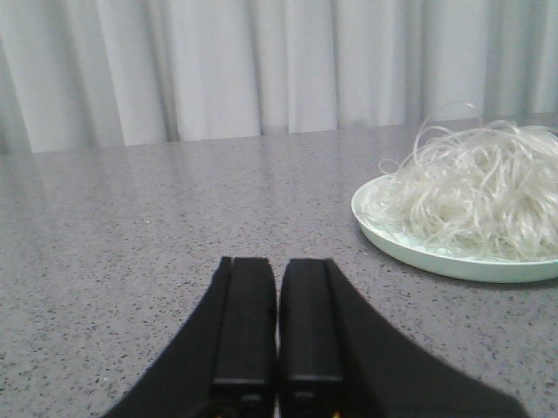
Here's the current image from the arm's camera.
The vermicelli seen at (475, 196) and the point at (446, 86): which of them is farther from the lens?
the point at (446, 86)
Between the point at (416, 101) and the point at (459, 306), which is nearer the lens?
the point at (459, 306)
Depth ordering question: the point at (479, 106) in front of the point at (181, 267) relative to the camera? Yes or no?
no
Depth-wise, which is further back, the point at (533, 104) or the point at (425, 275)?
the point at (533, 104)
